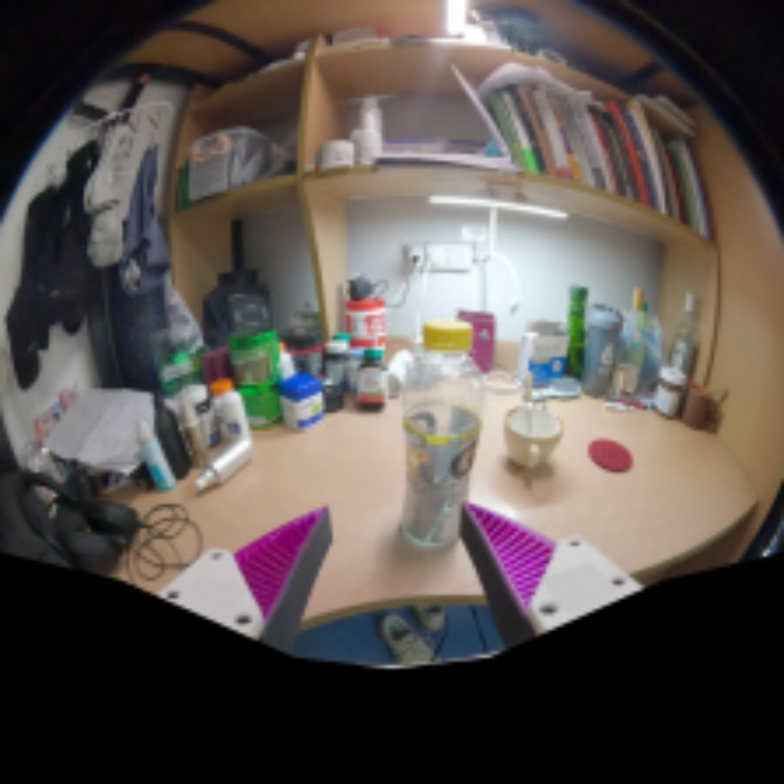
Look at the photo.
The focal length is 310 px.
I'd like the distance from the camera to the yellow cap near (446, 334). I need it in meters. 0.231
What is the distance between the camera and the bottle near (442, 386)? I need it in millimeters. 231
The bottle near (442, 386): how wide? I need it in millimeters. 59
